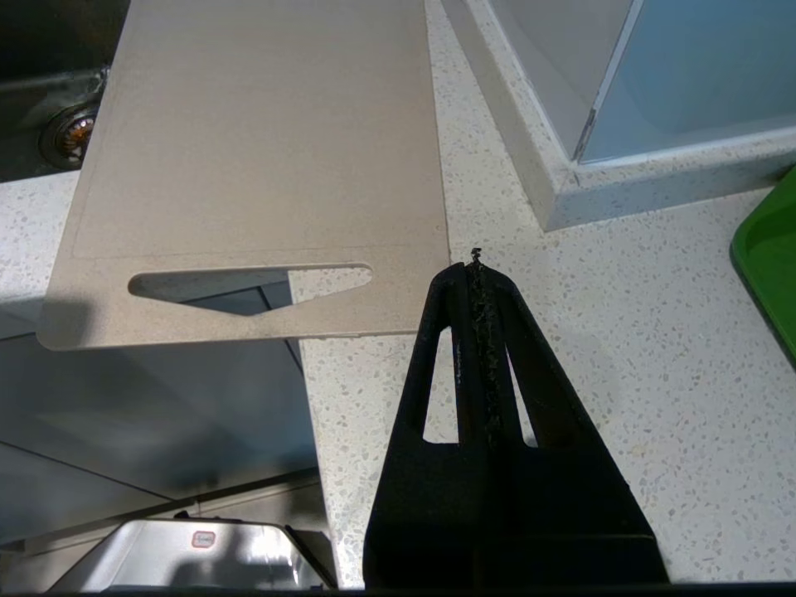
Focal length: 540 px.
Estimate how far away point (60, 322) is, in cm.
32.7
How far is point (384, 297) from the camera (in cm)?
33.8
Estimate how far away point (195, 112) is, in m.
0.405
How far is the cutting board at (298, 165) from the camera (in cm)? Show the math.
Real size ≈ 25.5 cm
Edge pixels: (80, 176), (440, 158)
Size in pixels = √((440 - 80)² + (176 - 158)²) = 360 px
Depth = focal length × real size / size in pixels = 540 × 25.5 / 360 = 38.2 cm
